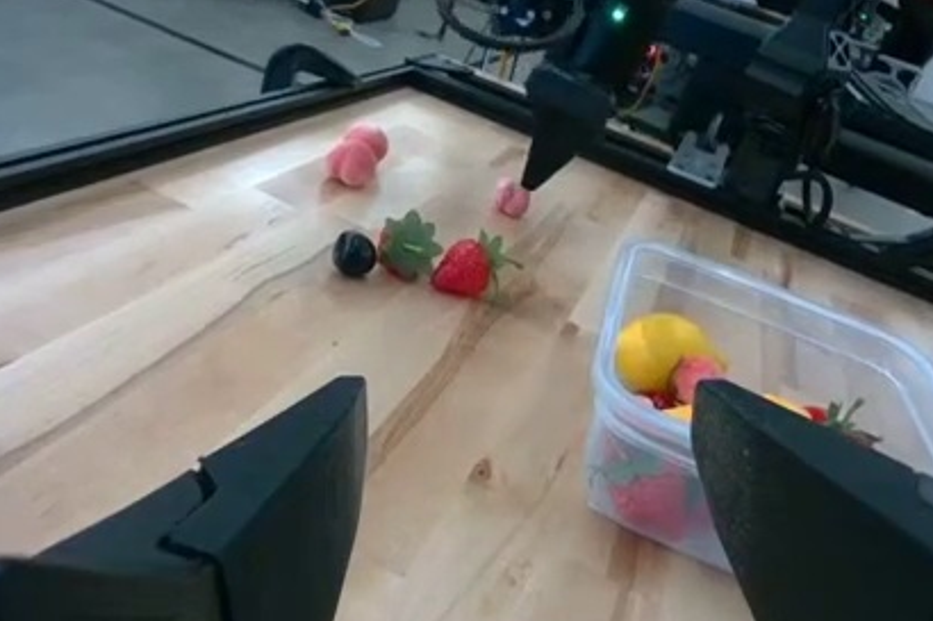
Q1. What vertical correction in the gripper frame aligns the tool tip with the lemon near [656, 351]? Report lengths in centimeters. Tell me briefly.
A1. Move 11.1 cm down.

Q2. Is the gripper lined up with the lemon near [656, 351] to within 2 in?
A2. no

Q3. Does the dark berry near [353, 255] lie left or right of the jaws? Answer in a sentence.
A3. To line up with the dark berry near [353, 255], the gripper must shift left.

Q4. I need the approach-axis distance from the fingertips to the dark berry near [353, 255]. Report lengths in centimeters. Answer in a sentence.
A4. Depth-wise, along the approach, the dark berry near [353, 255] lies in front of the fingers by 31.6 cm.

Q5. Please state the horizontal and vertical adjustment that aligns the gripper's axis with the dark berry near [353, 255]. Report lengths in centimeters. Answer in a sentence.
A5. Move the gripper 7.7 cm to the left and 7.8 cm down.

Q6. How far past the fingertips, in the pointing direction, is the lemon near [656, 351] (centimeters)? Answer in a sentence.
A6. Measured along the approach axis, the fingertips are short of the lemon near [656, 351] by 25.5 cm.

